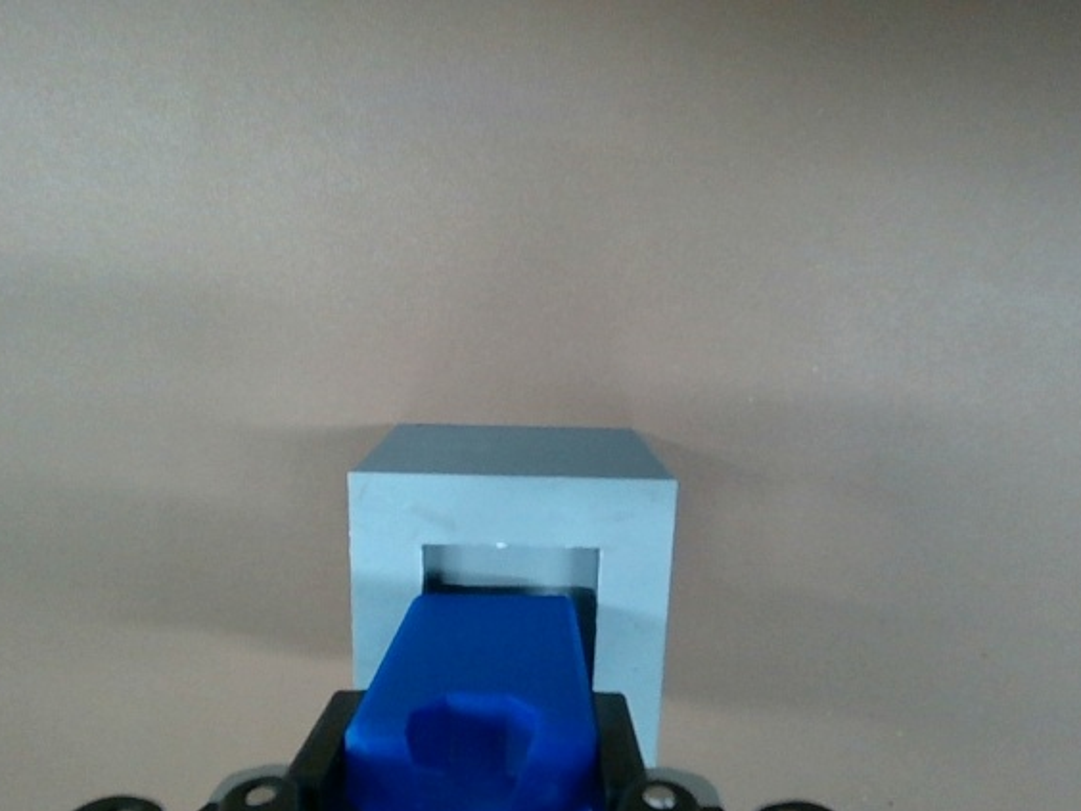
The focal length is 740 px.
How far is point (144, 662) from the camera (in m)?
0.295
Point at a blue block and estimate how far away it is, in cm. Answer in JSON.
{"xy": [470, 742], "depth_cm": 14.5}
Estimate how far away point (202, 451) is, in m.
0.277
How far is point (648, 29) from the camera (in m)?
0.250
